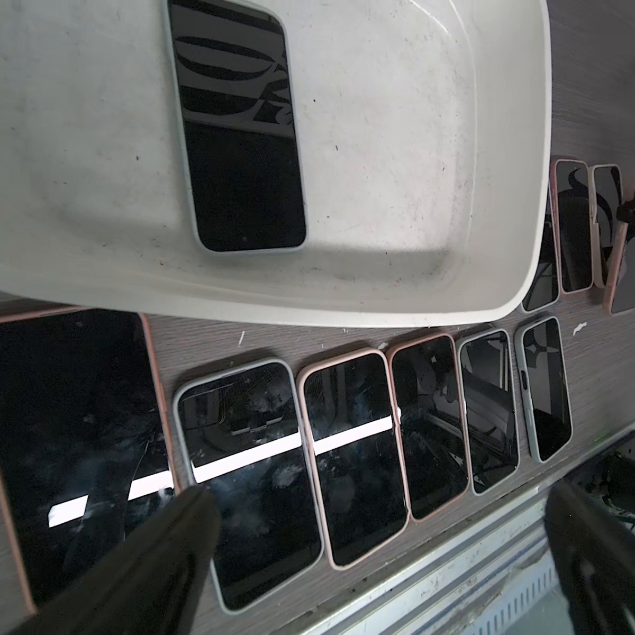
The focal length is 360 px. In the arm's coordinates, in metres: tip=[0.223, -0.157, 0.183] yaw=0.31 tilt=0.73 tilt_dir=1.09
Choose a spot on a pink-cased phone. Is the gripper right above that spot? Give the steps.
Pink-cased phone: pixel (324, 364)
Where the gripper would land: (237, 395)
Gap right in the picture: about 0.060 m
Gap up in the picture: about 0.016 m
Picture right, in the arm's axes = (cos(yaw), sin(yaw)) = (cos(0.31), sin(0.31)) = (0.952, 0.305)
Picture up, in the arm's axes = (-sin(yaw), cos(yaw)) = (-0.305, 0.952)
Move = gap right * picture right + gap up * picture up = 0.060 * (0.952, 0.305) + 0.016 * (-0.305, 0.952) = (0.052, 0.034) m
New position = tip + move = (0.223, -0.157) + (0.052, 0.034) = (0.275, -0.123) m
Distance to move = sqrt(0.052^2 + 0.034^2) = 0.062 m
Lined up (within 0.02 m)? 0.062 >= 0.02, so no
